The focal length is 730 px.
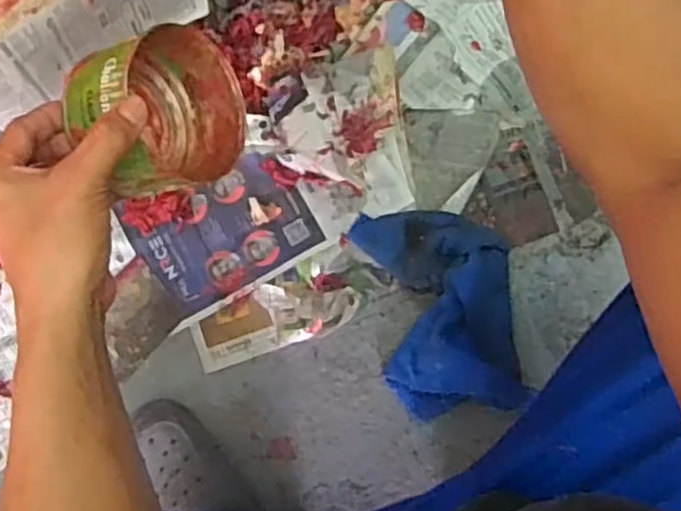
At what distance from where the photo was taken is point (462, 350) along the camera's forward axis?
2.810 feet

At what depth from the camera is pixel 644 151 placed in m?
0.354

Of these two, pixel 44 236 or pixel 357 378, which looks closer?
pixel 44 236

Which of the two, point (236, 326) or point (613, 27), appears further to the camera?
point (236, 326)

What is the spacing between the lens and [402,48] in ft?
3.045

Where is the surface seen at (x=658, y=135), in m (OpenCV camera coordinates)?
(0.151, -0.057, 0.349)

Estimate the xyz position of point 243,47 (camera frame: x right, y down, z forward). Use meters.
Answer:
(-0.121, -0.260, 0.916)

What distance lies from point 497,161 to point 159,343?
1.579 ft

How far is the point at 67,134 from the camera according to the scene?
0.455 meters

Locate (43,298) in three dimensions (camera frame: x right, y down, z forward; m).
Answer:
(-0.156, 0.023, 0.385)

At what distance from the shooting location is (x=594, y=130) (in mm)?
364

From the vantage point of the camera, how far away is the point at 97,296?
16.23 inches

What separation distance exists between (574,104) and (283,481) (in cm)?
64.2

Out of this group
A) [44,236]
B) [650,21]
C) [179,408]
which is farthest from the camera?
[179,408]

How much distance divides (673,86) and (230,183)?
637 mm

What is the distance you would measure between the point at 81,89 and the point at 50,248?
0.119 metres

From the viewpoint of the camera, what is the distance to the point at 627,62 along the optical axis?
344 mm

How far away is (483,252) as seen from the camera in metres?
0.854

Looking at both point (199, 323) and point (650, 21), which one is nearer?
point (650, 21)

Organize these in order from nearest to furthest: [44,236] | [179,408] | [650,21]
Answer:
[650,21], [44,236], [179,408]

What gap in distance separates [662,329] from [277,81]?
2.068ft

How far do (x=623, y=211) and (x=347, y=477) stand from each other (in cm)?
60.4

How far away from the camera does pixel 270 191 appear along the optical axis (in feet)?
2.983
